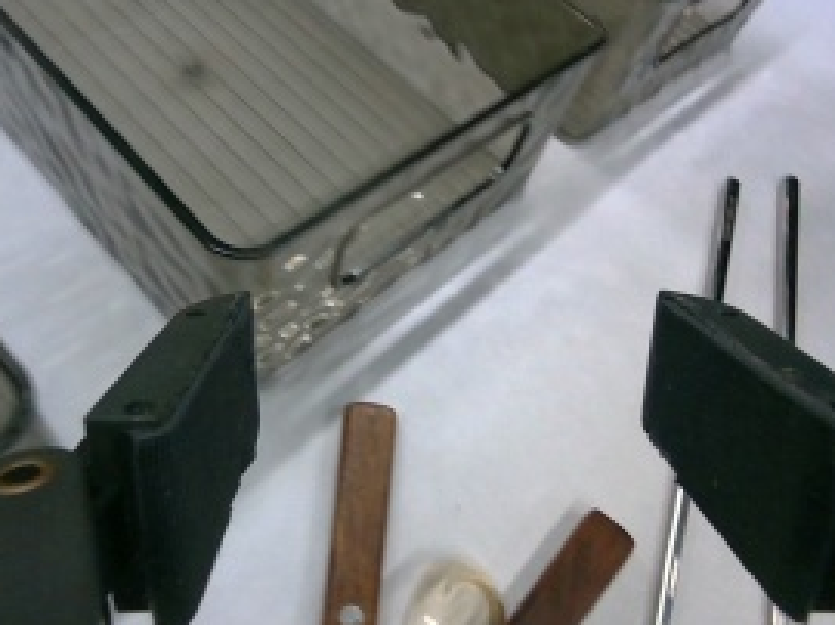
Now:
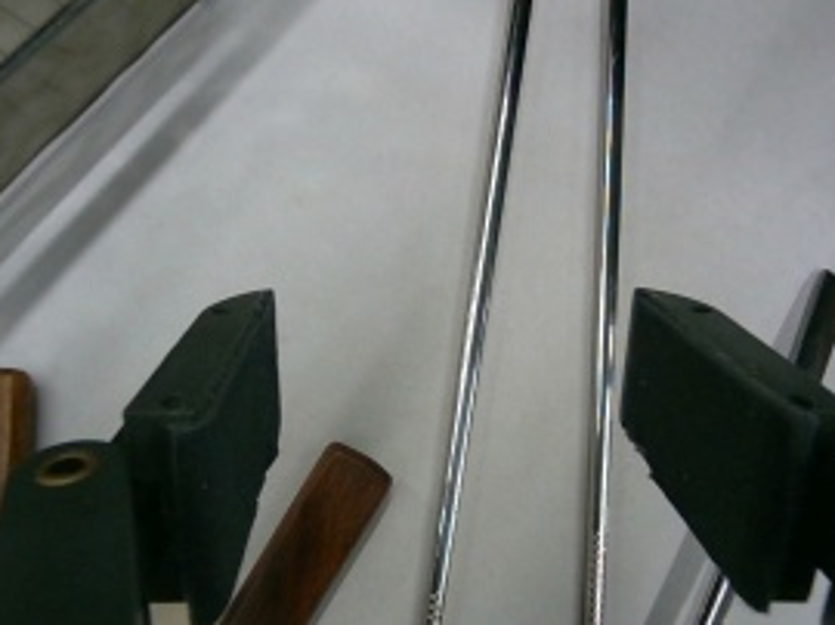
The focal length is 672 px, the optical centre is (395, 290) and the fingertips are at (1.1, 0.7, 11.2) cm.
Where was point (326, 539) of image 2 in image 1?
[591, 573]
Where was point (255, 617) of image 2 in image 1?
[542, 616]
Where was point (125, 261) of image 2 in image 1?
[453, 356]
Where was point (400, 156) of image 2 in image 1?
[637, 327]
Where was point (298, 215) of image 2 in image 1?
[568, 352]
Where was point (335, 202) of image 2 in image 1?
[593, 349]
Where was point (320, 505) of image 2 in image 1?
[586, 549]
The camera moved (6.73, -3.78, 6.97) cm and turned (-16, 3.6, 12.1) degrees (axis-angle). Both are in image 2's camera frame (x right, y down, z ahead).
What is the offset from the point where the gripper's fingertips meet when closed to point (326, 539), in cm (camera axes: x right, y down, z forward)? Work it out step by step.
In image 1: (591, 573)
Lens distortion: small
With the camera's turn undone = (591, 573) rotated by (16, -3.6, -12.1) degrees = (567, 331)
Shift in x = 567 - 326 = 241 px
Pixels from centre = 567 - 395 = 172 px
Depth = (focal length × move right - pixels from centre × move ahead) / shift = (672 × 6.73 - 172 × 6.97) / 241 = (4522.56 - 1198.84) / 241 = 3323.72 / 241 = 13.8 cm
Right of the camera = (x - centre x) × depth / focal length = (326 - 395) × 13.8 / 672 = -1.4 cm
Down from the camera = (y - centre y) × depth / focal length = (539 - 290) × 13.8 / 672 = 5.1 cm
From the fingertips = (right, down, depth) - fingertips = (-1.4, 5.1, 13.8) - (1.1, 0.7, 11.2) = (-2.5, 4.4, 2.6) cm
Would the fingertips close on that exact spot? no
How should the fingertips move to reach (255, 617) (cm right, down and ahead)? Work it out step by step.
In image 1: (542, 616)
Lens distortion: small
With the camera's turn undone = (542, 616) rotated by (16, -3.6, -12.1) degrees = (528, 376)
Shift in x = 528 - 255 = 273 px
Pixels from centre = 528 - 395 = 133 px
Depth = (focal length × move right - pixels from centre × move ahead) / shift = (672 × 6.73 - 133 × 6.97) / 273 = (4522.56 - 927.01) / 273 = 3595.55 / 273 = 13.2 cm
Right of the camera = (x - centre x) × depth / focal length = (255 - 395) × 13.2 / 672 = -2.8 cm
Down from the camera = (y - centre y) × depth / focal length = (617 - 290) × 13.2 / 672 = 6.4 cm
From the fingertips = (right, down, depth) - fingertips = (-2.8, 6.4, 13.2) - (1.1, 0.7, 11.2) = (-3.9, 5.7, 2.0) cm
Would the fingertips close on that exact spot? no
